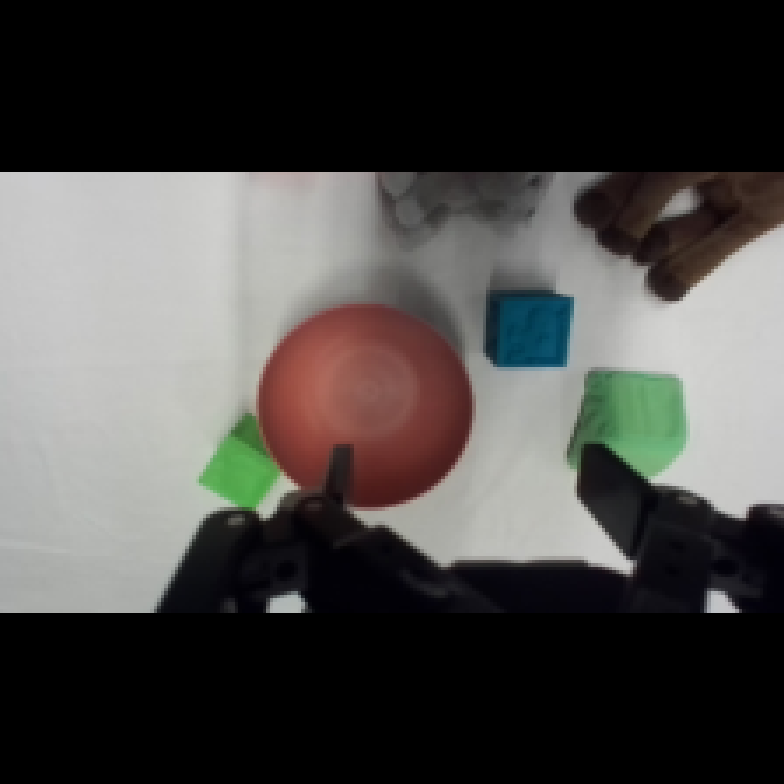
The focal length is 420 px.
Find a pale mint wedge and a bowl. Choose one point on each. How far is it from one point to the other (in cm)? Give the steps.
Pale mint wedge: at (635, 418), depth ≈ 36.4 cm
Bowl: at (365, 404), depth ≈ 40.6 cm
Offset in the image plane ≈ 23.5 cm
Depth offset = 40.6 - 36.4 = 4.2 cm
Distance = √(offset in the image plane² + depth offset²) = √(23.5² + 4.2²) = 23.9 cm
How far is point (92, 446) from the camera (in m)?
0.424
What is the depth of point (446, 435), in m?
0.380
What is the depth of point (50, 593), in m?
0.479
